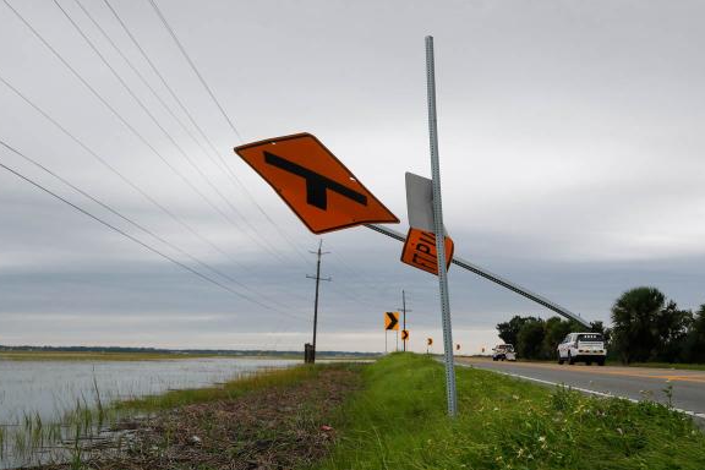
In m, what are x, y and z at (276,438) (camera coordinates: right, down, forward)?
(-1.27, 3.36, 9.32)

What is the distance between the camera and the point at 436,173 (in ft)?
18.9

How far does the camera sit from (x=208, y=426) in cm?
1110

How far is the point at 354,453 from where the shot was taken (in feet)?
22.9

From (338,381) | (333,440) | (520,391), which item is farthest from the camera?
(338,381)

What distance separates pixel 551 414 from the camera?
19.2 feet

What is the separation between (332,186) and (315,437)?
6.06 m

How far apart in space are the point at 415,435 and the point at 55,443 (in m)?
7.26

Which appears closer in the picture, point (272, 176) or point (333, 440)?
point (272, 176)

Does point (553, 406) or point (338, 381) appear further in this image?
point (338, 381)

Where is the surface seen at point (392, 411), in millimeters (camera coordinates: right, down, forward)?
(728, 3305, 10714)

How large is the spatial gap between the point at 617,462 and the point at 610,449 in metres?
0.52

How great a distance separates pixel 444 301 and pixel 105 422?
435 inches

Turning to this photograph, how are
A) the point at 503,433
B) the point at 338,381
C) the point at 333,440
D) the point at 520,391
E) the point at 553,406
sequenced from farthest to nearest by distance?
the point at 338,381 > the point at 520,391 > the point at 333,440 > the point at 553,406 > the point at 503,433

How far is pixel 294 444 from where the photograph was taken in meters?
8.87

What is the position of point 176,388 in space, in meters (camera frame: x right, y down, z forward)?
(-7.28, 6.36, 23.34)

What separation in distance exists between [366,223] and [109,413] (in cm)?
1309

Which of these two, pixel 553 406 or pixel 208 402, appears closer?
pixel 553 406

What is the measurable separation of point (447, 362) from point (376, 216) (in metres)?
1.96

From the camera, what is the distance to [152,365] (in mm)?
54694

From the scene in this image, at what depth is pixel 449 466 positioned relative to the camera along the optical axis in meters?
4.34

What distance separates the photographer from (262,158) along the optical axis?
445cm

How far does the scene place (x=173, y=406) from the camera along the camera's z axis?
1618 centimetres
